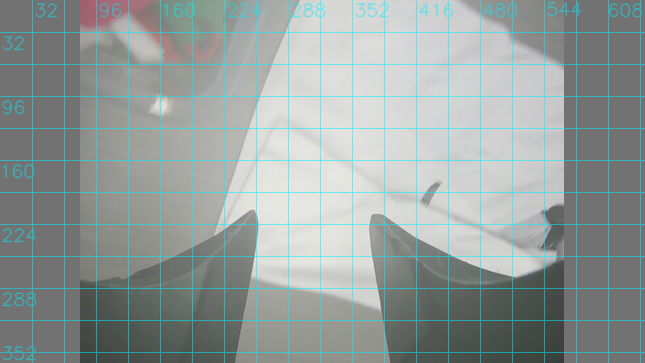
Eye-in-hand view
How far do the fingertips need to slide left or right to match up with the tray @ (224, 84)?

left by 5.7 cm

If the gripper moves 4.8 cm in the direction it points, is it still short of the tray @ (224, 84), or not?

yes

